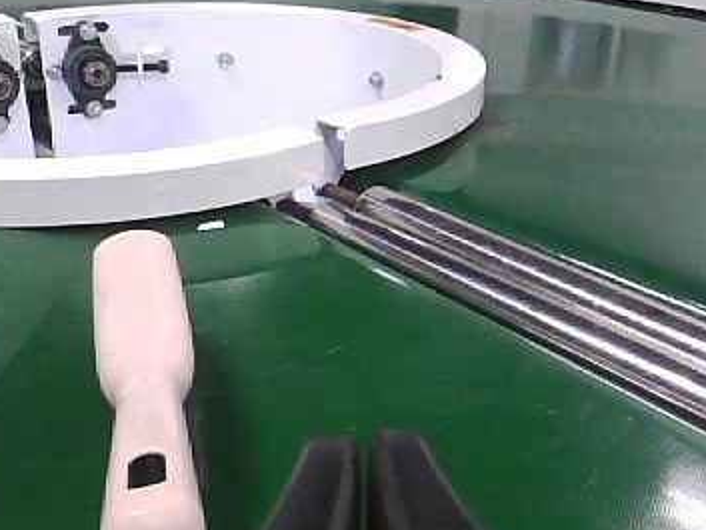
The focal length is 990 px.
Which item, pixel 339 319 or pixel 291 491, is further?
pixel 339 319

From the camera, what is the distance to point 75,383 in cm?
46.7

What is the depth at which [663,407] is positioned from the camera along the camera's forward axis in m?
0.446

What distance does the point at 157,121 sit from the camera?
45.35 inches

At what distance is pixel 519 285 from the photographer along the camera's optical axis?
22.15 inches

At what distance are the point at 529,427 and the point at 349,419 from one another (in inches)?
3.11

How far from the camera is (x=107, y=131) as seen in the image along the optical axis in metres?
1.137

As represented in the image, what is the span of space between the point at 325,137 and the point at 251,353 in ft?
0.834

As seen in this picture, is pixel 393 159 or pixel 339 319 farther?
pixel 393 159

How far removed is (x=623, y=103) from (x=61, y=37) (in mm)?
600

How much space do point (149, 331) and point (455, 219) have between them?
30.9 centimetres

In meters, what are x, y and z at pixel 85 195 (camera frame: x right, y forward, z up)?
(-0.167, 0.620, 0.044)

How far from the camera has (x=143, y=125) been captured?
114.9cm

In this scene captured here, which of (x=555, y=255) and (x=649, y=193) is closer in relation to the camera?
(x=555, y=255)

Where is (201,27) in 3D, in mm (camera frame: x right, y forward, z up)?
(-173, 1132, 274)

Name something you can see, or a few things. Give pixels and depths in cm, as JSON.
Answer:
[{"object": "broom", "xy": [141, 383], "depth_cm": 35.2}]

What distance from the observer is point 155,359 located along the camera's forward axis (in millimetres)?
374

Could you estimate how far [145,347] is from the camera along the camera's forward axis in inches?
15.04
